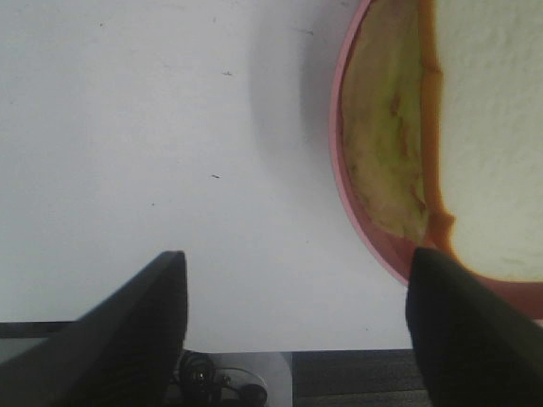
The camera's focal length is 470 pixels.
Quick one: lateral offset from the jaws to the sandwich @ (516, 114)?
right by 8.8 cm
Is the round pink plate @ (338, 152) leftwards compared to the claw?
no
Estimate how much forward motion is left before the fingertips come level with the round pink plate @ (338, 152).
10.3 cm
